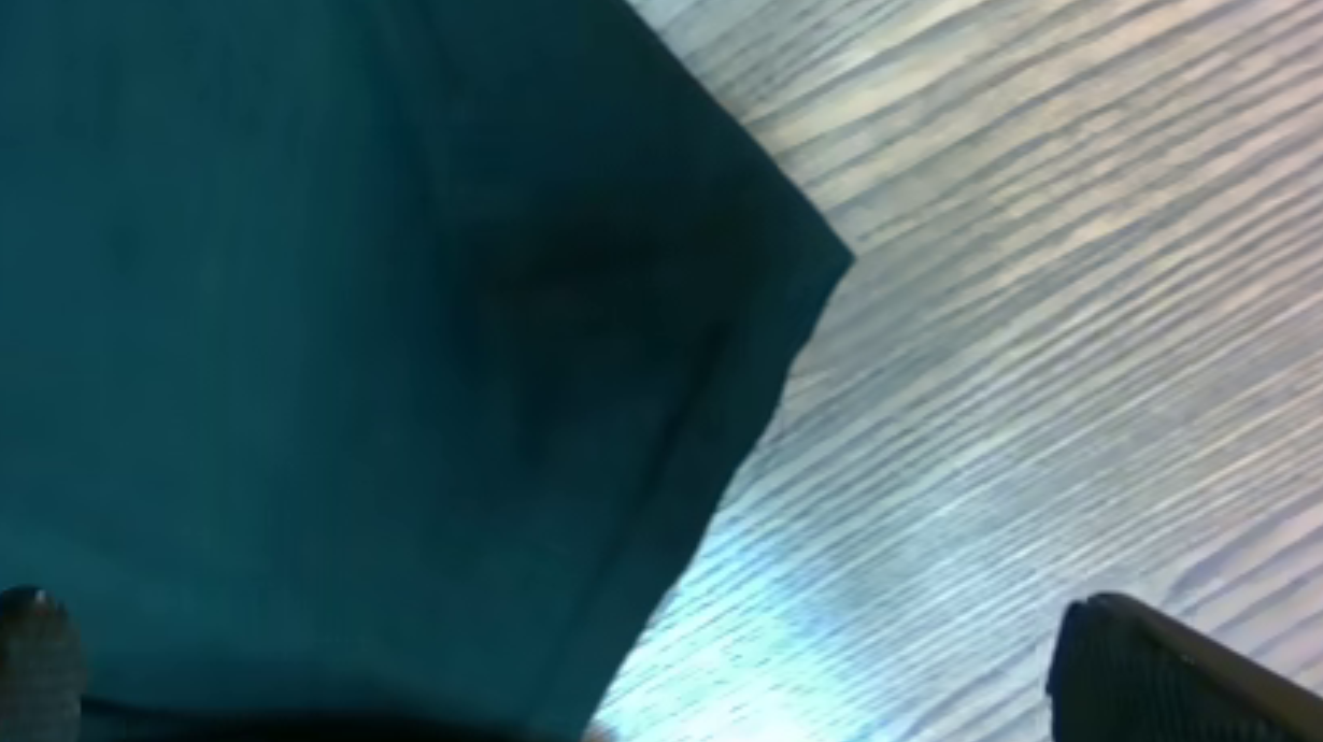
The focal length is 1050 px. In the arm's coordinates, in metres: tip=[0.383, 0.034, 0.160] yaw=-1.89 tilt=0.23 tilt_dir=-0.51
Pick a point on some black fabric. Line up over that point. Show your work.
Black fabric: at (179, 256)
Where the gripper would land: (536, 267)
Gap right in the picture ≈ -0.088 m
Gap up in the picture ≈ 0.002 m
Picture right, in the arm's axes = (cos(yaw), sin(yaw)) = (cos(-1.89), sin(-1.89)) = (-0.314, -0.949)
Picture up, in the arm's axes = (-sin(yaw), cos(yaw)) = (0.949, -0.314)
Move = gap right × picture right + gap up × picture up = -0.088 × (-0.314, -0.949) + 0.002 × (0.949, -0.314) = (0.030, 0.083) m
New position = tip + move = (0.383, 0.034) + (0.030, 0.083) = (0.413, 0.117) m
Distance to move = √(0.030² + 0.083²) = 0.088 m
Already lined up (within 0.02 m)? 0.088 ≥ 0.02, so no
